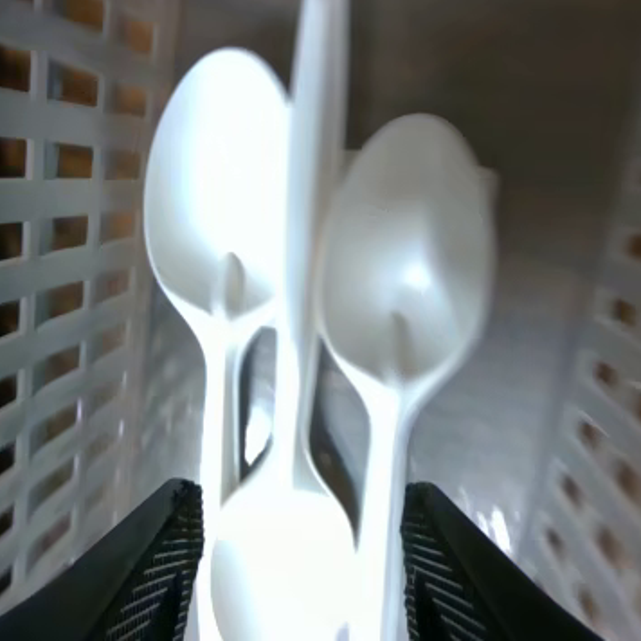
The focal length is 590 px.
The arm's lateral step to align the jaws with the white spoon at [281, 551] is 0.5 cm to the left.
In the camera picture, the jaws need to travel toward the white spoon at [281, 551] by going down.
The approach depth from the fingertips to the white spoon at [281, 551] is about 3.9 cm.
